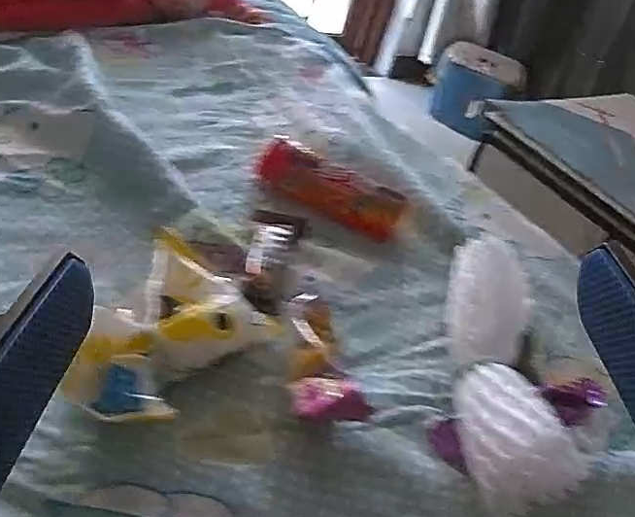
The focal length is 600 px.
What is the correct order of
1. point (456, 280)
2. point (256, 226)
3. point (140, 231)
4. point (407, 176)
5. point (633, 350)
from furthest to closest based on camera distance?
point (407, 176) > point (256, 226) > point (140, 231) > point (456, 280) > point (633, 350)

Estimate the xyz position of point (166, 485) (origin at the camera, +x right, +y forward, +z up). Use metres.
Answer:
(-0.055, 0.211, -0.088)

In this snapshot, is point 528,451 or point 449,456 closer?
point 528,451

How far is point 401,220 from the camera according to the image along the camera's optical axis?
0.392 metres

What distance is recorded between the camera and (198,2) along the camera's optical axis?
1.705ft

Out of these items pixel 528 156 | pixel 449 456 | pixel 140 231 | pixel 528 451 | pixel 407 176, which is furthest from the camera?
pixel 528 156

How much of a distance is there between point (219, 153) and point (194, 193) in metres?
0.053

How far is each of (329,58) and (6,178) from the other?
0.354 m

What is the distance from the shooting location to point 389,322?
0.319 meters

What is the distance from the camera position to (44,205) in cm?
30.0

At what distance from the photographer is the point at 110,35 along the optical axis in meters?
0.464

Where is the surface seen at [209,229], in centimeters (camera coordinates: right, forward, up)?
(-5.7, 31.2, 1.4)

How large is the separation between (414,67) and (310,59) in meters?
1.758

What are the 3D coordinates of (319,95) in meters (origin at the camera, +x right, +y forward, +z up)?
(0.002, 0.490, 0.136)

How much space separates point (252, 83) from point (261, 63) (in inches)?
1.36

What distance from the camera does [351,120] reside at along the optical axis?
1.501 ft

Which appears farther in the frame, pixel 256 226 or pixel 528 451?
pixel 256 226

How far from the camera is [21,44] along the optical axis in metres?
0.398

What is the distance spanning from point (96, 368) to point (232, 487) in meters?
0.068

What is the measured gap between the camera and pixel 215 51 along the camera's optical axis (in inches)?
19.43

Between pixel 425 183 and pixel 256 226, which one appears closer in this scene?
pixel 256 226

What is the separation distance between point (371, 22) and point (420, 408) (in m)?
2.090

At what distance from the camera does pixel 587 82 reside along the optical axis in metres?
2.191
